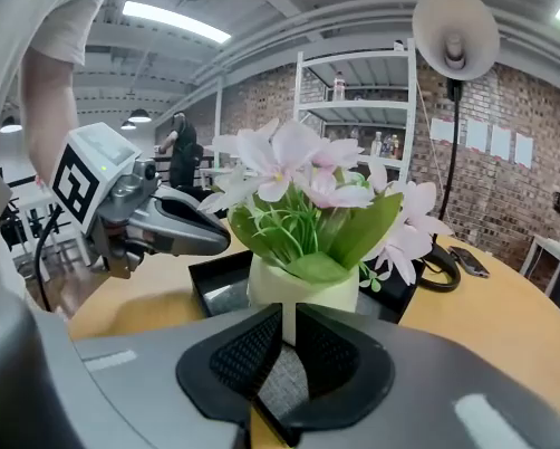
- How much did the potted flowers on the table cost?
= The photo can't tell us what the potted flowers cost.
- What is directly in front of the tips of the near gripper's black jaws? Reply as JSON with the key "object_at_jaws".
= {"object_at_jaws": "flower pot"}
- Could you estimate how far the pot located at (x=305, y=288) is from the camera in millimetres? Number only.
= 134
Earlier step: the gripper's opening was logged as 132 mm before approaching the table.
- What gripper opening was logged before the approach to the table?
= The logged gripper opening was 132 mm.
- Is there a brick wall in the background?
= Yes, there is.
